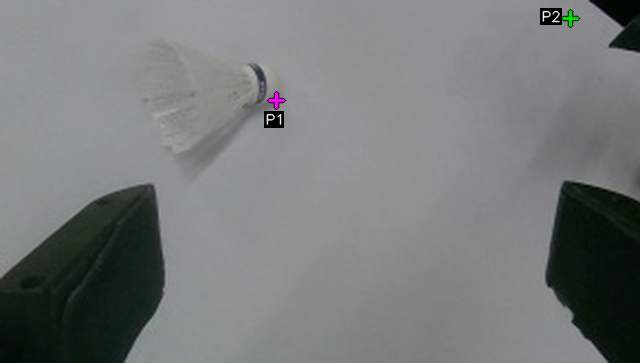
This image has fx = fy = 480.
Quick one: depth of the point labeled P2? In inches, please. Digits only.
17.6
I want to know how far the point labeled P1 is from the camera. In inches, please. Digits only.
12.7
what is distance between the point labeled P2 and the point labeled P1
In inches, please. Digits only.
12.1
